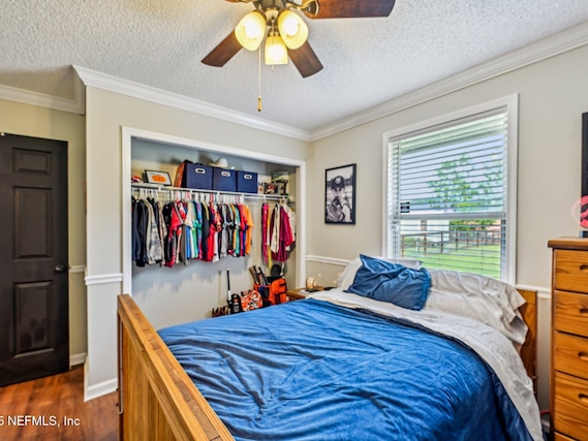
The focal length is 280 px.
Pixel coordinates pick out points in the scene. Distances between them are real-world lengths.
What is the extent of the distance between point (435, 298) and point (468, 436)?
1.06 meters

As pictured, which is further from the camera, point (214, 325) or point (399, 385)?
point (214, 325)

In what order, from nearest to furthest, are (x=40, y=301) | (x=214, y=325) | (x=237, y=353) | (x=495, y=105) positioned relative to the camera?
(x=237, y=353) < (x=214, y=325) < (x=495, y=105) < (x=40, y=301)

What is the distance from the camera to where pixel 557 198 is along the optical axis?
1.85 meters

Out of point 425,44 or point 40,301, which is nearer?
point 425,44

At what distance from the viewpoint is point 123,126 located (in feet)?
8.12

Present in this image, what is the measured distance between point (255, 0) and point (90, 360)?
9.21 ft

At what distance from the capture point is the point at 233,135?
318cm

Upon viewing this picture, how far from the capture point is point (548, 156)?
190cm

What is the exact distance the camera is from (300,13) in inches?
65.8

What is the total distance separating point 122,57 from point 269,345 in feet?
7.41

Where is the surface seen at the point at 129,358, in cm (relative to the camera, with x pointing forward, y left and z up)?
(136, 79, -66)

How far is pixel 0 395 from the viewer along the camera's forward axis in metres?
2.32

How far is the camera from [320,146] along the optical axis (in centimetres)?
372

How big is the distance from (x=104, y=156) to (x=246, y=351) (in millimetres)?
2048

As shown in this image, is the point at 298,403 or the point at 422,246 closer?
the point at 298,403

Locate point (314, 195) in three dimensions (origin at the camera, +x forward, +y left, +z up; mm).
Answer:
(3787, -280, 332)

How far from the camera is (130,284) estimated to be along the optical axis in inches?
98.9

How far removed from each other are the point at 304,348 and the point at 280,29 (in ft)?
5.35

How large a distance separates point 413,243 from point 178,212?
93.0 inches

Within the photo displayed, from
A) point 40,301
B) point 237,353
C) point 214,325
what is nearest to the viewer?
point 237,353

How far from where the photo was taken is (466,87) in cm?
232

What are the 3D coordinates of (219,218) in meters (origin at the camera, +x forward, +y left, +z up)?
(3.18, 0.83, 0.02)
